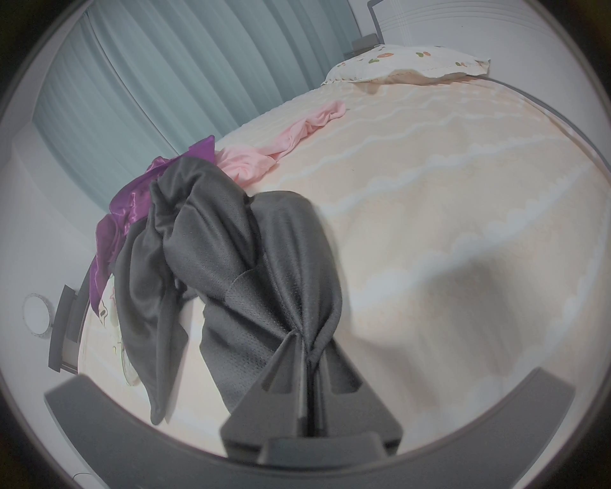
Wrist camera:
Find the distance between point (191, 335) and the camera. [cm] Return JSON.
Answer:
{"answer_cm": 11.6}
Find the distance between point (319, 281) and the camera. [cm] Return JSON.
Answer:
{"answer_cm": 8.6}
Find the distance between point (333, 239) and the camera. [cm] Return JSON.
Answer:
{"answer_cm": 11.5}
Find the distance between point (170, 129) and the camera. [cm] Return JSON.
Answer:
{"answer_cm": 95.1}
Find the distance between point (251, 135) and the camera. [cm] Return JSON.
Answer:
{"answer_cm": 44.5}
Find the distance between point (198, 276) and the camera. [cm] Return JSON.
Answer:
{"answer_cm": 11.1}
